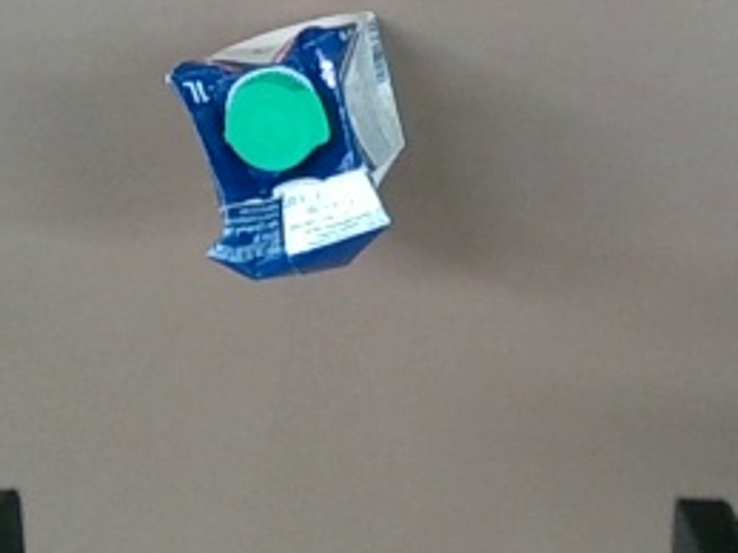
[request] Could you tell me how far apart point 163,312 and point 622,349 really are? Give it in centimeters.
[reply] 23.9 cm
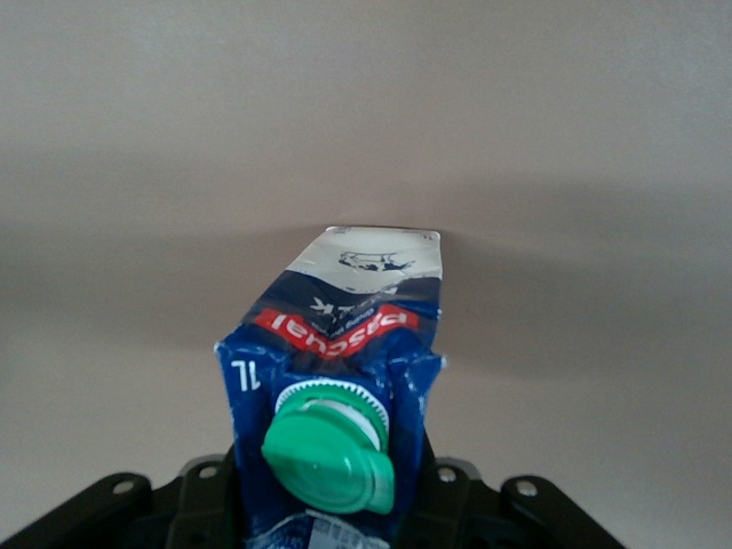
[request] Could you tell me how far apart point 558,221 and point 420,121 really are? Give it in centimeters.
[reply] 11.2 cm
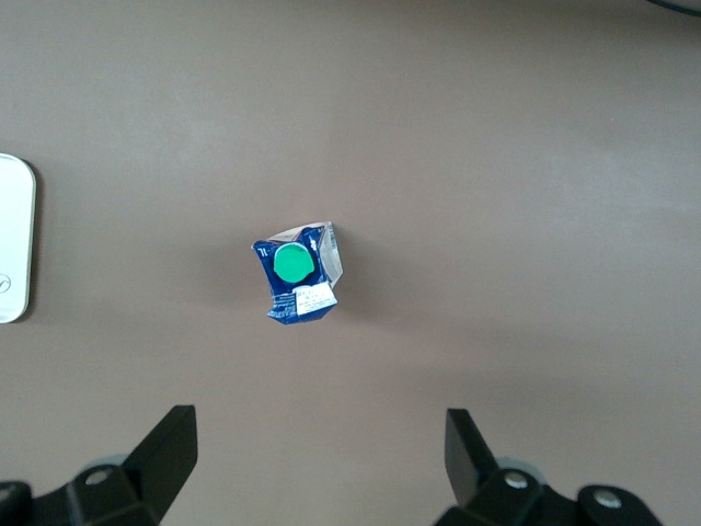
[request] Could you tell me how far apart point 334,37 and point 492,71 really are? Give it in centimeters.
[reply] 20.1 cm
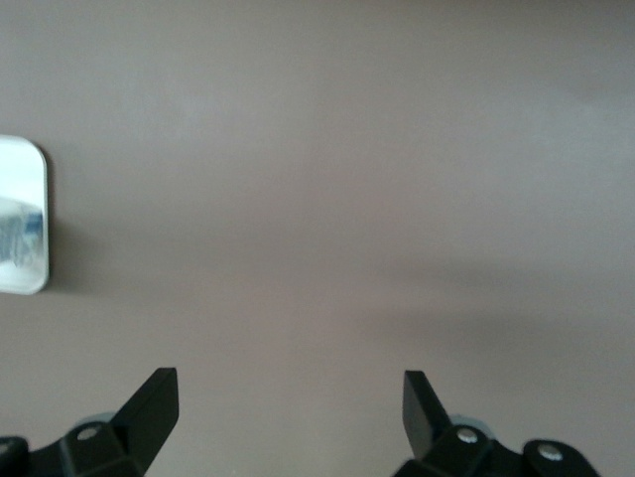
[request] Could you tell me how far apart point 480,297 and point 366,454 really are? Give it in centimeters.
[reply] 30.3 cm
